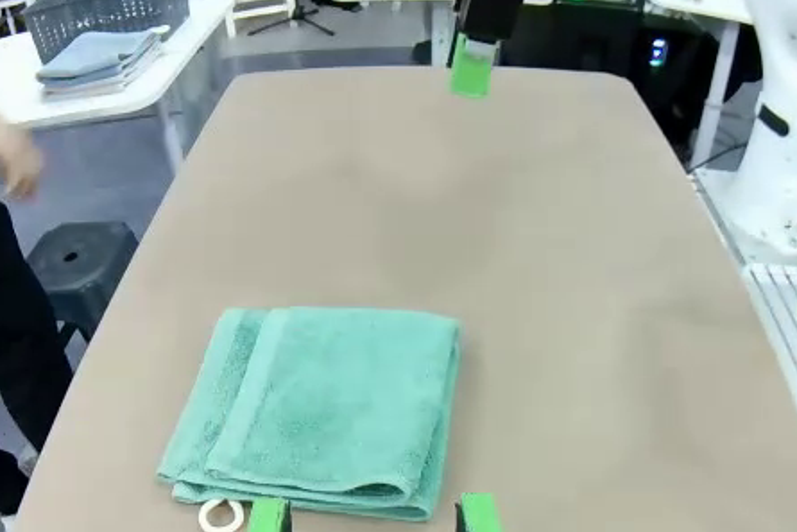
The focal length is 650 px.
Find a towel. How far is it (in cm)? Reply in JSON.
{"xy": [323, 409], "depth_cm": 47.4}
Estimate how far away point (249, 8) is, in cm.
346.2
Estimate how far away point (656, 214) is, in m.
0.63
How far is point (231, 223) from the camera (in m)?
0.65
